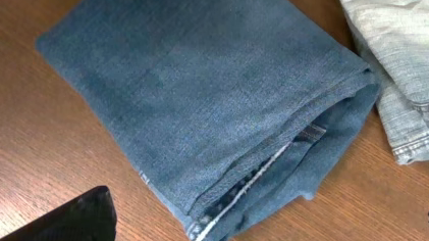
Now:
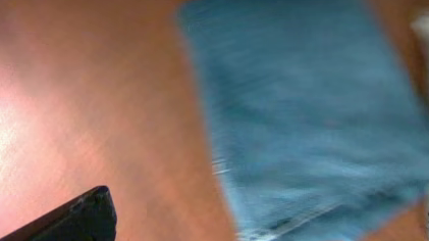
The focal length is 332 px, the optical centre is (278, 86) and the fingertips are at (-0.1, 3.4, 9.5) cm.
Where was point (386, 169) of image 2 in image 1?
[301, 104]
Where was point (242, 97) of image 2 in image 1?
[132, 100]
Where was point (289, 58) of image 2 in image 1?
[166, 41]
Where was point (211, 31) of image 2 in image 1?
[75, 49]
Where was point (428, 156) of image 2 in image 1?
[338, 73]
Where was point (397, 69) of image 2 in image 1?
[278, 3]
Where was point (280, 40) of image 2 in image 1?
[151, 27]
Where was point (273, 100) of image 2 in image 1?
[166, 88]
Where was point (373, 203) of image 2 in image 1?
[312, 145]
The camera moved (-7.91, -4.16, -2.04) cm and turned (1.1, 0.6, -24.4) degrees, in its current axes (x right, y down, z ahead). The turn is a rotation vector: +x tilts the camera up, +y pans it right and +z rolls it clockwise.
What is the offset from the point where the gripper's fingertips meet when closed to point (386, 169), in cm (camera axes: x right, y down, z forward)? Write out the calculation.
In image 1: (301, 104)
Lens distortion: small
Without the rotation = (301, 104) rotated by (-1.1, -0.6, 24.4) degrees = (287, 117)
Parallax in x = 287 - 386 = -99 px
Pixels from centre = 287 - 278 = 9 px
Depth = (focal length * move right - pixels from centre * move ahead) / parallax = (332 * (-7.91) - 9 * (-2.04)) / (-99) = (-2626.12 - (-18.36)) / (-99) = -2607.76 / (-99) = 26.3 cm
Right of the camera = (x - centre x) * depth / focal length = (386 - 278) * 26.3 / 332 = 8.6 cm
Down from the camera = (y - centre y) * depth / focal length = (169 - 86) * 26.3 / 332 = 6.6 cm
From the fingertips = (right, down, depth) - fingertips = (8.6, 6.6, 26.3) - (-0.1, 3.4, 9.5) = (8.7, 3.2, 16.8) cm
Between the fingers? no
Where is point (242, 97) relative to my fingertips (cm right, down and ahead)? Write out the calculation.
In image 1: (132, 100)
Lens distortion: small
Without the rotation = (132, 100) rotated by (-1.1, -0.6, 24.4) degrees = (134, 44)
Parallax in x = 134 - 242 = -108 px
Pixels from centre = 134 - 278 = -144 px
Depth = (focal length * move right - pixels from centre * move ahead) / parallax = (332 * (-7.91) - (-144) * (-2.04)) / (-108) = (-2626.12 - 293.76) / (-108) = -2919.88 / (-108) = 27.0 cm
Right of the camera = (x - centre x) * depth / focal length = (242 - 278) * 27.0 / 332 = -2.9 cm
Down from the camera = (y - centre y) * depth / focal length = (97 - 86) * 27.0 / 332 = 0.9 cm
From the fingertips = (right, down, depth) - fingertips = (-2.9, 0.9, 27.0) - (-0.1, 3.4, 9.5) = (-2.8, -2.5, 17.5) cm
Between the fingers? no
